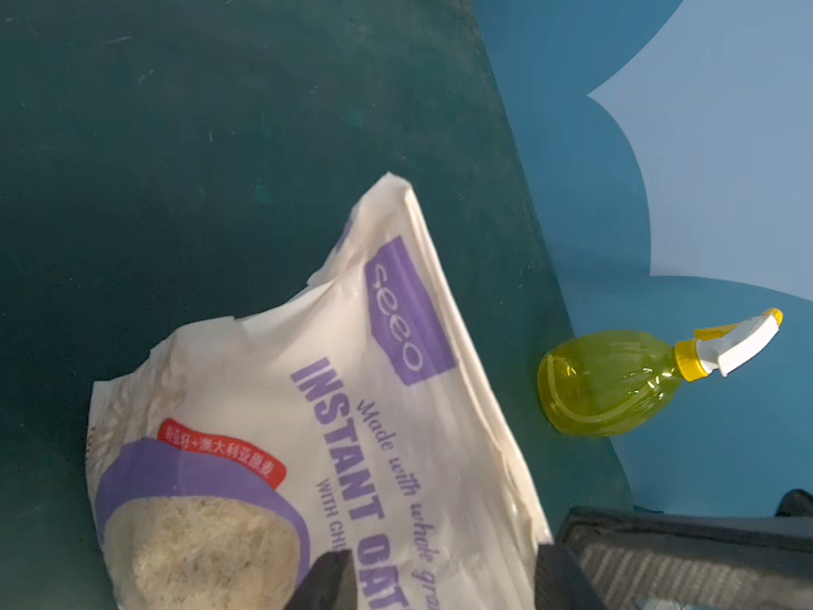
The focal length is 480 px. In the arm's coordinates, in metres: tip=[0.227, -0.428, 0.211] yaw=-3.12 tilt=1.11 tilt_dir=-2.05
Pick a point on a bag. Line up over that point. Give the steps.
Bag: at (304, 430)
Spot straight below the gripper: (289, 539)
Error right in the picture ≈ -0.005 m (measured parallel to the ground, though from here the point appears right of the landing spot)
Error up in the picture ≈ 0.026 m
Picture right, in the arm's axes = (cos(yaw), sin(yaw)) = (cos(-3.12), sin(-3.12)) = (-1.000, -0.022)
Picture up, in the arm's axes = (-sin(yaw), cos(yaw)) = (0.022, -1.000)
Move = error right × picture right + error up × picture up = -0.005 × (-1.000, -0.022) + 0.026 × (0.022, -1.000) = (0.006, -0.026) m
Target = tip + move = (0.227, -0.428) + (0.006, -0.026) = (0.233, -0.454) m
Length of the move = √(0.006² + (-0.026)²) = 0.027 m
Lined up already (within 0.02 m)? 0.027 ≥ 0.02, so no
